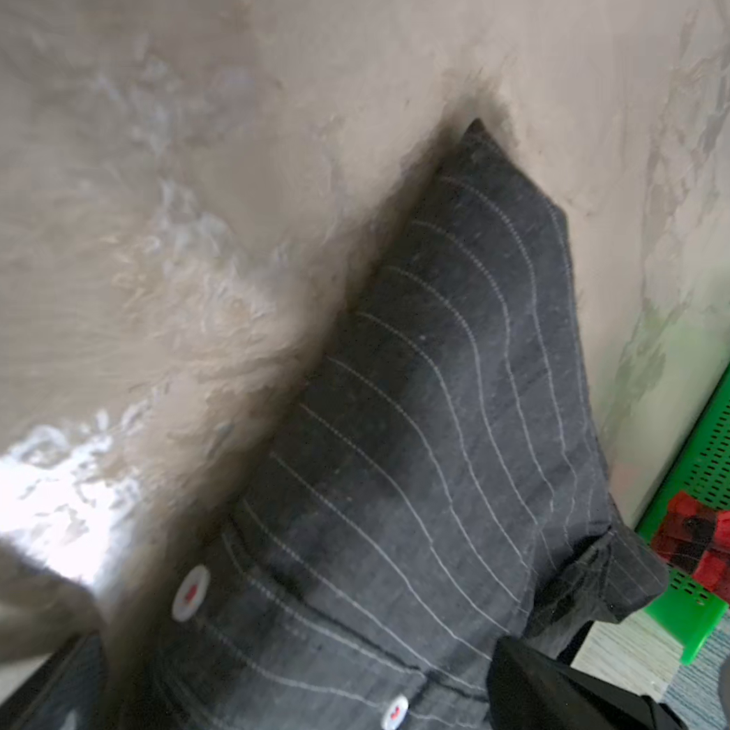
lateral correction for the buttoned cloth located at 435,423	Right: 3.2cm
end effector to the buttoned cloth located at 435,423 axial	2.9cm
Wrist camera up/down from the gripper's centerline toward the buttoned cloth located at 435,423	Up
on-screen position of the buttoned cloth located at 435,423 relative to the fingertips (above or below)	Above
